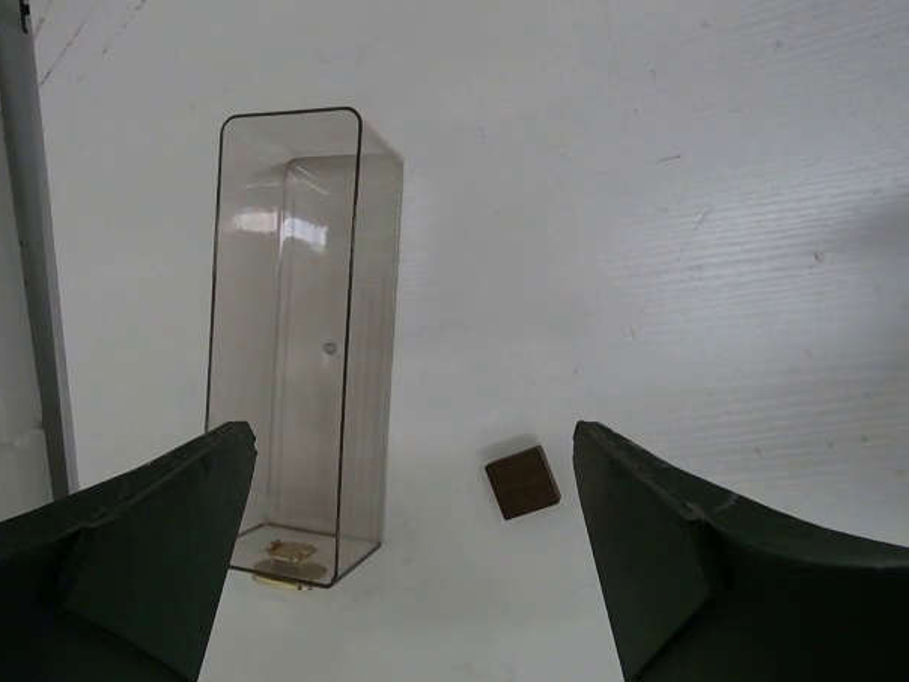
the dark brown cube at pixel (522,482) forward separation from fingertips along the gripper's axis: 62 mm
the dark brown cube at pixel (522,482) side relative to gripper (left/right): Right
